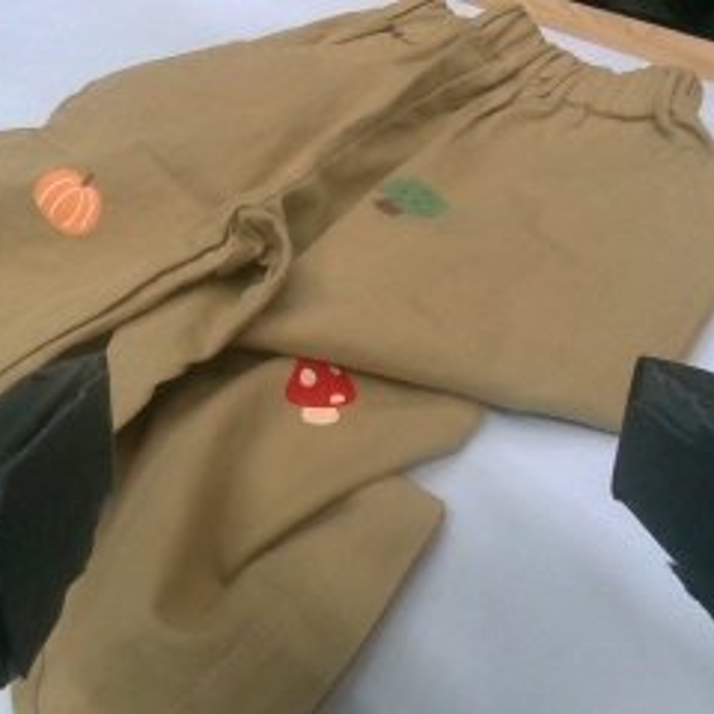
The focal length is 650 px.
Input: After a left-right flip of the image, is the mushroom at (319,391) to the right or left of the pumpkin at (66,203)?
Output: left
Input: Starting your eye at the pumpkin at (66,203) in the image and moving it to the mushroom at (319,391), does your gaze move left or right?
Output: right
